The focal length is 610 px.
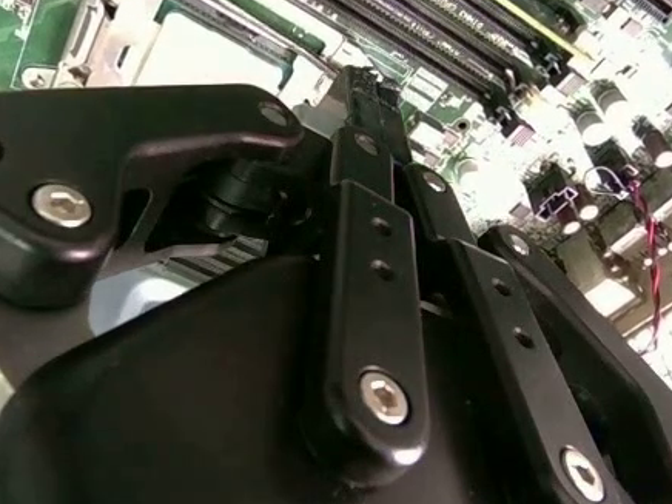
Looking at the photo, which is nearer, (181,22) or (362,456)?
(362,456)

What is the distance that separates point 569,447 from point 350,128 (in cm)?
7.7

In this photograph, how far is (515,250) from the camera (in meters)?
0.129

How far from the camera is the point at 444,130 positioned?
0.201m

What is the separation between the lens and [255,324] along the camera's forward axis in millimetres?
79

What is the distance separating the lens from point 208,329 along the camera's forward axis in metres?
0.075

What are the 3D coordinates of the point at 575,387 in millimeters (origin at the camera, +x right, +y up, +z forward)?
(42, -24, 111)

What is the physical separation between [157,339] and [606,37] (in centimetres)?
16.8

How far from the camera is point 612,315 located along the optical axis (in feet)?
0.731

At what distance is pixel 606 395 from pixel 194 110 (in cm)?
8.6

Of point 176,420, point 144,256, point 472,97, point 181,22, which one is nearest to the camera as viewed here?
point 176,420

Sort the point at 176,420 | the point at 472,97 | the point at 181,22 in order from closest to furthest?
the point at 176,420 < the point at 181,22 < the point at 472,97

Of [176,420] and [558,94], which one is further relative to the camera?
[558,94]

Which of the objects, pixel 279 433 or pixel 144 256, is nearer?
pixel 279 433

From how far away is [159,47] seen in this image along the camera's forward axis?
17.8cm

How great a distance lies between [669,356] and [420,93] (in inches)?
4.60

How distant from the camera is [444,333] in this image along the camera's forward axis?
3.86 inches

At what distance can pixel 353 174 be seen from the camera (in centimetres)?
11.5

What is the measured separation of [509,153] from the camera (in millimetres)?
211

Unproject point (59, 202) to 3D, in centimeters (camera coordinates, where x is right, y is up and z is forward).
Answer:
(-3.4, 0.6, 7.3)

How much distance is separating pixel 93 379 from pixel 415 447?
0.035m

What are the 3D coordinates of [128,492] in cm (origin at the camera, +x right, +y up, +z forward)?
(-1.9, -2.2, 5.5)

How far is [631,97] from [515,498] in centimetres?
16.2
